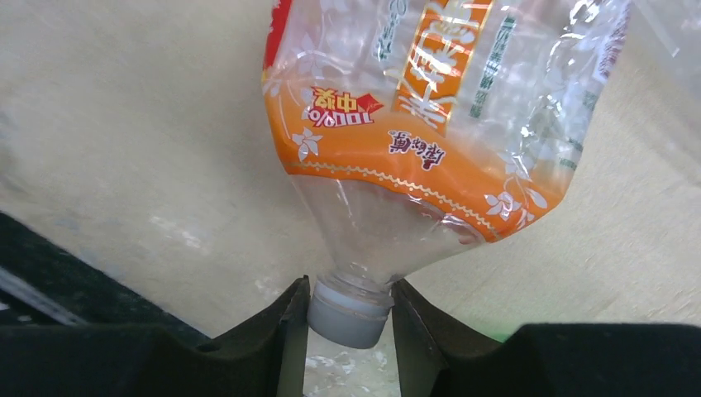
Q: What's the camera depth reading for the point at (582, 102)? Report lengths in centimeters. Roughly is fine.
A: 12 centimeters
Q: How far does the point at (174, 236) lie from the point of view of this shot? Report lengths in centimeters. Roughly is fine.
A: 18 centimeters
Q: Camera-to-point at (348, 251) range? Report lengths in centimeters. Roughly is fine.
A: 13 centimeters
